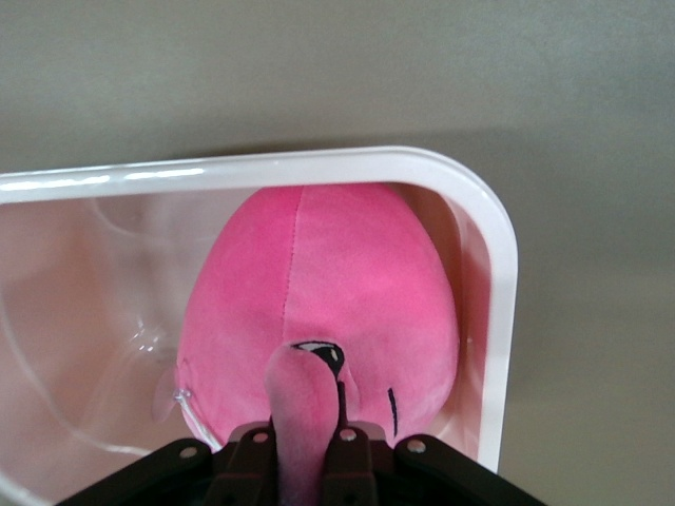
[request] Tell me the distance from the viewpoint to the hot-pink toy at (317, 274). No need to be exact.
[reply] 18 cm
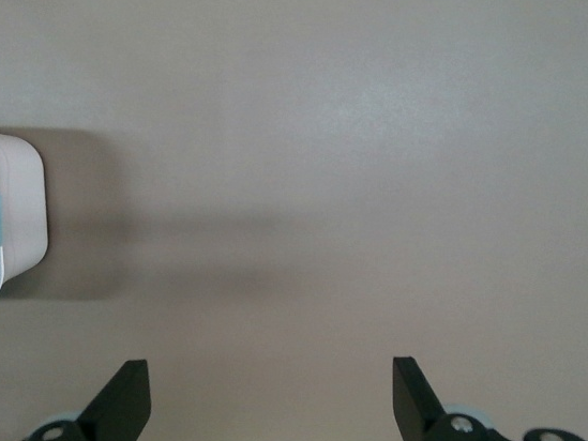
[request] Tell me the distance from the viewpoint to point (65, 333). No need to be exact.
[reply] 65 cm
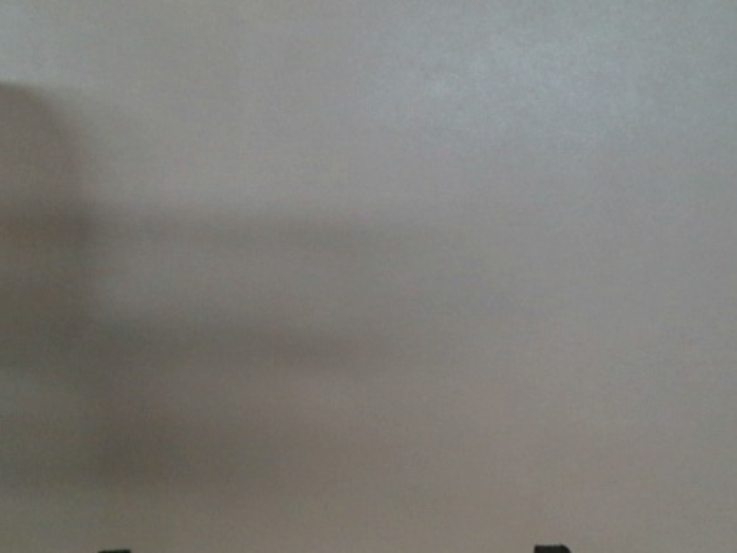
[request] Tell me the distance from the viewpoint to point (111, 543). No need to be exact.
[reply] 68 cm
